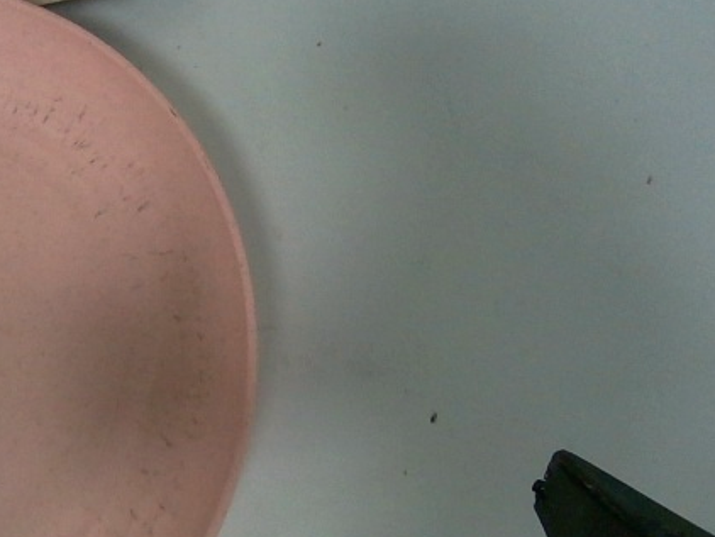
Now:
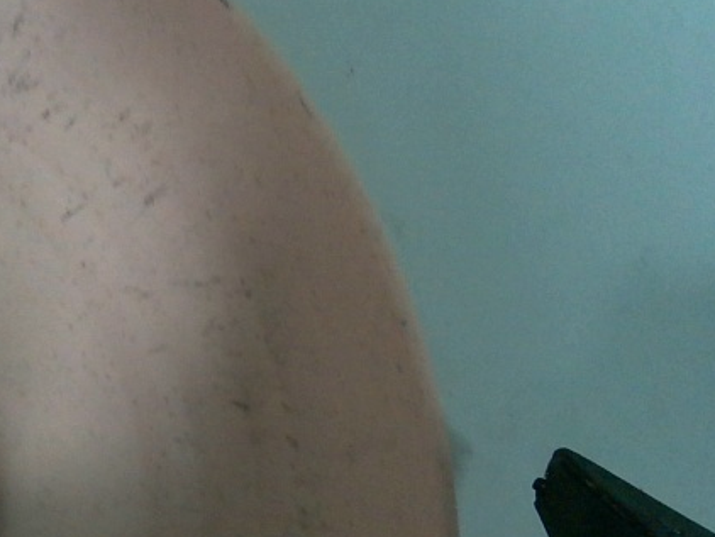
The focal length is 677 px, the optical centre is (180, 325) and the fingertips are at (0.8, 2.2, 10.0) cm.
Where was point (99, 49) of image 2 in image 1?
[120, 130]
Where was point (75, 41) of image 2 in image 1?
[109, 125]
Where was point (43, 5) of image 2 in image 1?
[95, 107]
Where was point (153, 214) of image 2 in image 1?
[141, 216]
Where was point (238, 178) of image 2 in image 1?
[182, 200]
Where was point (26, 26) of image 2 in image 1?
[85, 116]
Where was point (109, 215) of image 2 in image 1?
[119, 215]
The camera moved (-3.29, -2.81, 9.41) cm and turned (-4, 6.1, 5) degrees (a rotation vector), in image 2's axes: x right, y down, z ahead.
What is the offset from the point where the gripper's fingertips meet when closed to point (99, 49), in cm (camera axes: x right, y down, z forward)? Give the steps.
In image 1: (120, 130)
Lens distortion: small
Corrected for the turn = (120, 130) rotated by (4, -6.1, -5) degrees = (24, 83)
Shift in x = 24 - 99 = -75 px
Pixels from centre = 24 - 180 = -156 px
Depth = (focal length * move right - pixels from centre * move ahead) / shift = (677 * (-3.29) - (-156) * 9.41) / (-75) = (-2227.33 - (-1467.96)) / (-75) = -759.37 / (-75) = 10.1 cm
Right of the camera = (x - centre x) * depth / focal length = (99 - 180) * 10.1 / 677 = -1.2 cm
Down from the camera = (y - centre y) * depth / focal length = (49 - 325) * 10.1 / 677 = -4.1 cm
Offset = (right, down, depth) - fingertips = (-1.2, -4.1, 10.1) - (0.8, 2.2, 10.0) = (-2.0, -6.3, 0.1) cm
Would the fingertips close on that exact spot? no
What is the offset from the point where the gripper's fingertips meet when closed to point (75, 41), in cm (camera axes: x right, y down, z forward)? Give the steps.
In image 1: (109, 125)
Lens distortion: small
Corrected for the turn = (109, 125) rotated by (4, -6.1, -5) degrees = (12, 79)
Shift in x = 12 - 75 = -63 px
Pixels from centre = 12 - 180 = -168 px
Depth = (focal length * move right - pixels from centre * move ahead) / shift = (677 * (-3.29) - (-168) * 9.41) / (-63) = (-2227.33 - (-1580.88)) / (-63) = -646.45 / (-63) = 10.3 cm
Right of the camera = (x - centre x) * depth / focal length = (75 - 180) * 10.3 / 677 = -1.6 cm
Down from the camera = (y - centre y) * depth / focal length = (41 - 325) * 10.3 / 677 = -4.3 cm
Offset = (right, down, depth) - fingertips = (-1.6, -4.3, 10.3) - (0.8, 2.2, 10.0) = (-2.4, -6.5, 0.3) cm
Would the fingertips close on that exact spot? no
